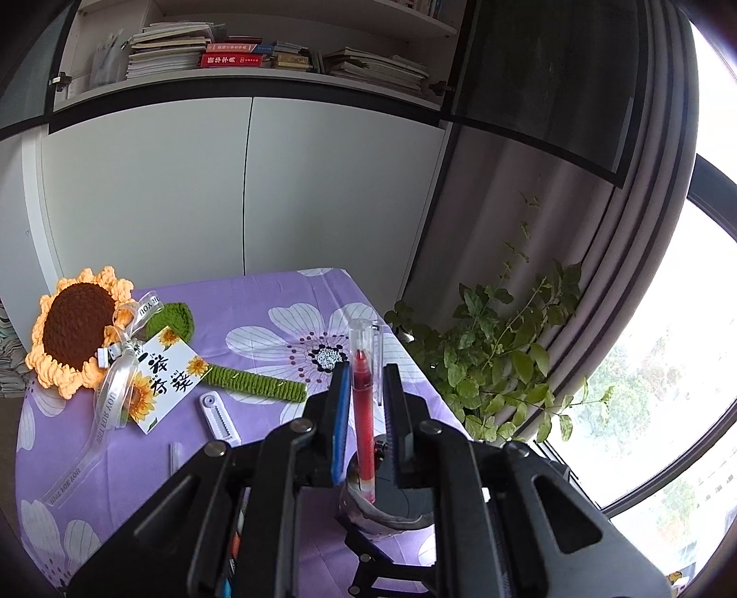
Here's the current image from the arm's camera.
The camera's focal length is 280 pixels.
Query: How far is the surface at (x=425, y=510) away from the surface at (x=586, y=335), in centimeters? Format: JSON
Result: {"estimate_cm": 60.4}
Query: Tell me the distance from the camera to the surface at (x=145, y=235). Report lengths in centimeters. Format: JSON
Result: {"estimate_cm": 47.4}
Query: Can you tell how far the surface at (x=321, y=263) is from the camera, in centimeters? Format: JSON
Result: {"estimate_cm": 78.3}
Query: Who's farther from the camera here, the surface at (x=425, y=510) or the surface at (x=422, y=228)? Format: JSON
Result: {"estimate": "surface at (x=422, y=228)"}
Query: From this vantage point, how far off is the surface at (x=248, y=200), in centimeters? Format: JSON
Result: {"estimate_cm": 56.8}
